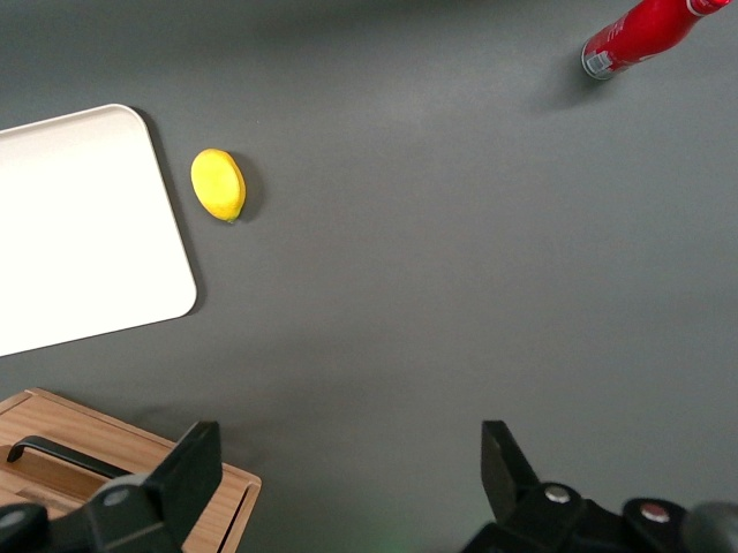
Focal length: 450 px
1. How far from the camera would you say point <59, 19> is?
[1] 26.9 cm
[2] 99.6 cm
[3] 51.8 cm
[3]
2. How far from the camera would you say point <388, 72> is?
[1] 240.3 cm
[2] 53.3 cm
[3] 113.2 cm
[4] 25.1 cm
[2]
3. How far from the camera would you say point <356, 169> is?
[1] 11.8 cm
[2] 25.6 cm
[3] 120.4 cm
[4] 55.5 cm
[4]
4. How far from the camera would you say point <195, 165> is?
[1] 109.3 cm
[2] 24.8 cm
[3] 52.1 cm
[3]
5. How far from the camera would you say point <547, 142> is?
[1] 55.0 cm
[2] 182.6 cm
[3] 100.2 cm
[1]
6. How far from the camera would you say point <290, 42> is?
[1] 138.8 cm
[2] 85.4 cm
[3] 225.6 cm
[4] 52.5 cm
[4]
